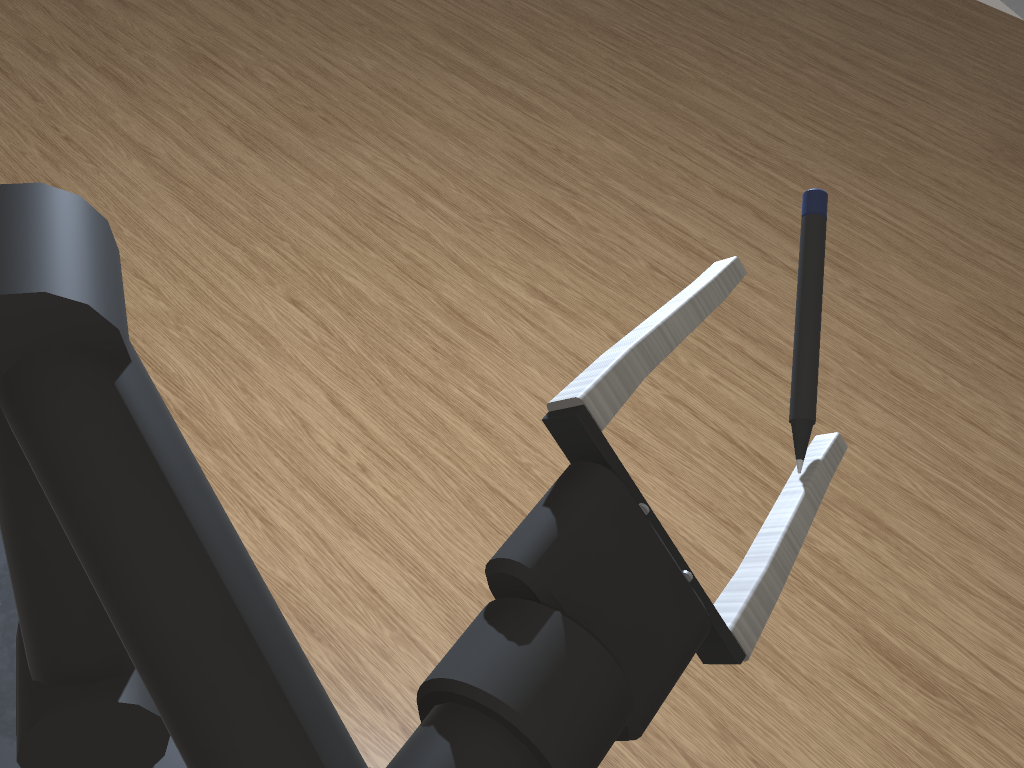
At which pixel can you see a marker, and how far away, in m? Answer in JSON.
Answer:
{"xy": [808, 320], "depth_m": 0.595}

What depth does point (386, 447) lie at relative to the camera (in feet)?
7.628

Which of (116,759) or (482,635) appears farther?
(116,759)

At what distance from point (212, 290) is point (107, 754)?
2138 mm

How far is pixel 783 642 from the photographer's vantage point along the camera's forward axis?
2076mm

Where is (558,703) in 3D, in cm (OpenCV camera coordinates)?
(1.5, 10.5, 42.6)

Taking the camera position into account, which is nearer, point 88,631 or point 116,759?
point 88,631

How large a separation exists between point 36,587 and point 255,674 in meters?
0.158

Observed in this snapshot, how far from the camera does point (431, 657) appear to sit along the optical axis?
6.447 feet

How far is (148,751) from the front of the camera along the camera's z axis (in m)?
0.576

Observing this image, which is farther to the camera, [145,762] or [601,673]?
[145,762]

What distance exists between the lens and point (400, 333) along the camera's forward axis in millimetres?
2597

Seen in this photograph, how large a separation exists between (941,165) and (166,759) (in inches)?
124.49

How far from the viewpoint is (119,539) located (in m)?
0.411

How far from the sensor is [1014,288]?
3.027m

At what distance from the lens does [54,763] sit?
563mm

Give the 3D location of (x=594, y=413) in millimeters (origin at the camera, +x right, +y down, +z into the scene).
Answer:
(31, 11, 487)
